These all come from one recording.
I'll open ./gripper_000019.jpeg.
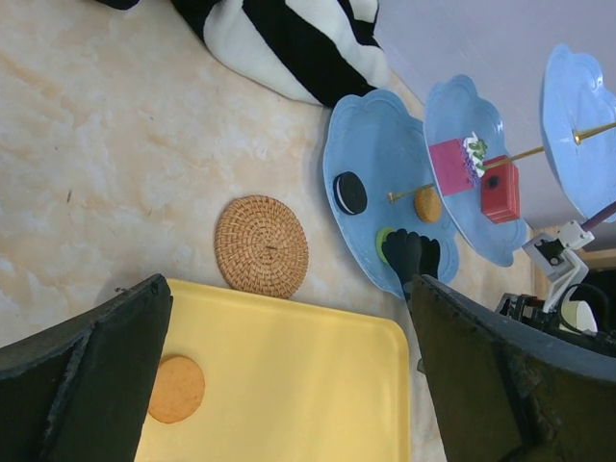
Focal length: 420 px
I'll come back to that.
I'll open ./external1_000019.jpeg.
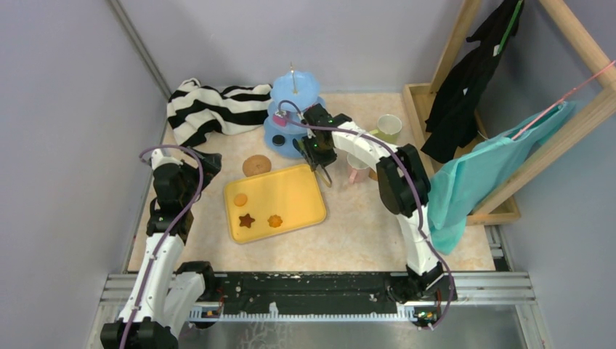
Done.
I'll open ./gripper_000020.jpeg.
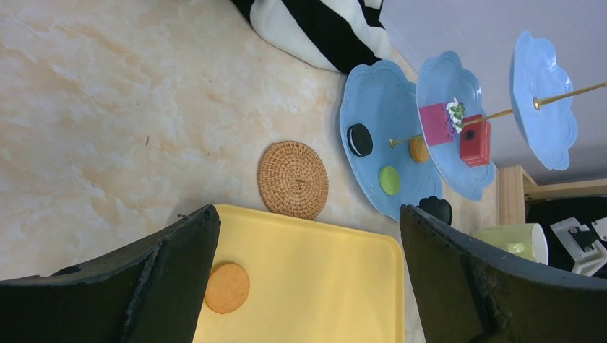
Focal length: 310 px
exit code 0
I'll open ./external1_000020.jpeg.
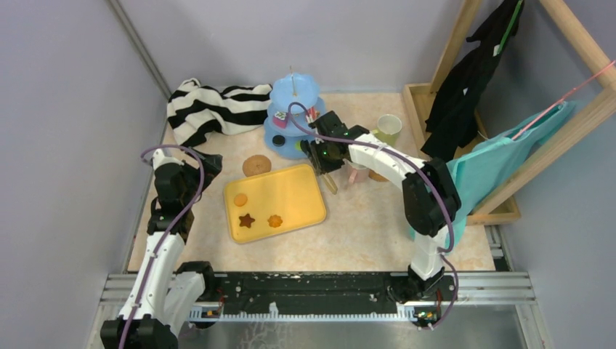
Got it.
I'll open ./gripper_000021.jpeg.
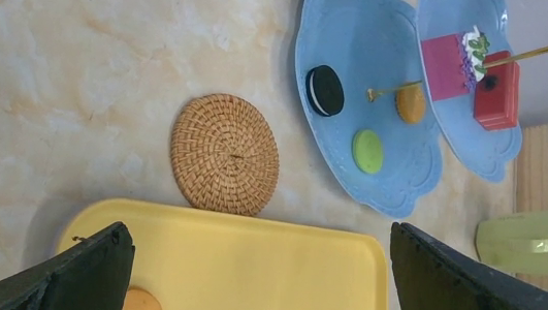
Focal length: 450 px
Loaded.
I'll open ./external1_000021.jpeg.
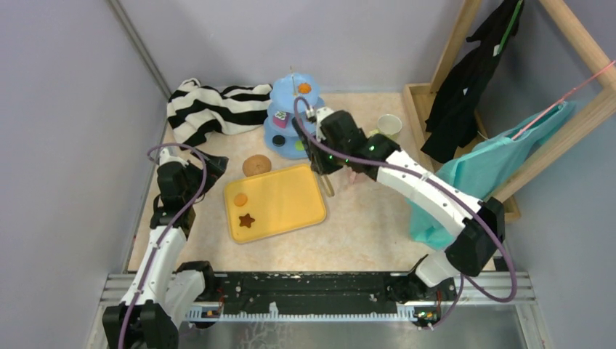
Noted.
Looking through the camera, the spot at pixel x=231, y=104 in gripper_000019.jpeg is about 37.9 centimetres away.
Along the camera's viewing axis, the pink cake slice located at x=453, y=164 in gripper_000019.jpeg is 36.9 centimetres out.
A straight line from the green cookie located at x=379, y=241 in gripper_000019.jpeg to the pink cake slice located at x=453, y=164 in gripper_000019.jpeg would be 13.5 centimetres long.
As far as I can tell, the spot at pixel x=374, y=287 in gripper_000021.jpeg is 42.6 centimetres from the camera.
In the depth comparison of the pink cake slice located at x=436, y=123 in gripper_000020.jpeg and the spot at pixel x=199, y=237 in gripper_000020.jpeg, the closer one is the spot at pixel x=199, y=237 in gripper_000020.jpeg.
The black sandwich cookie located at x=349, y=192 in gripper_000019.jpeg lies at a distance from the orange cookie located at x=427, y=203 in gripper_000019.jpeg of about 13.8 centimetres.
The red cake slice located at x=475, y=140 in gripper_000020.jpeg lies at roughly 41.7 centimetres from the camera.
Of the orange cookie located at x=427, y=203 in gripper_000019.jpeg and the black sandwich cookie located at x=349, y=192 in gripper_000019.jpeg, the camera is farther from the orange cookie.
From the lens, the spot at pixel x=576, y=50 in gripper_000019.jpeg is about 54.4 centimetres away.
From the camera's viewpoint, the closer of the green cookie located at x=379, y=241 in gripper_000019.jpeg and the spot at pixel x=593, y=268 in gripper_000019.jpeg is the green cookie located at x=379, y=241 in gripper_000019.jpeg.
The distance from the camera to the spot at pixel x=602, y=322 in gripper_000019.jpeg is 75.0 centimetres.
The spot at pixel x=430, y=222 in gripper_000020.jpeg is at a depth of 11.6 centimetres.
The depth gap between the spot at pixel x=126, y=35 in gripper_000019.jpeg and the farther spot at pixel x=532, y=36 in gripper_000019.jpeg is 21.9 centimetres.
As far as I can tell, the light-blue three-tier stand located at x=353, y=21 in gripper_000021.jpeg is 47.2 centimetres from the camera.
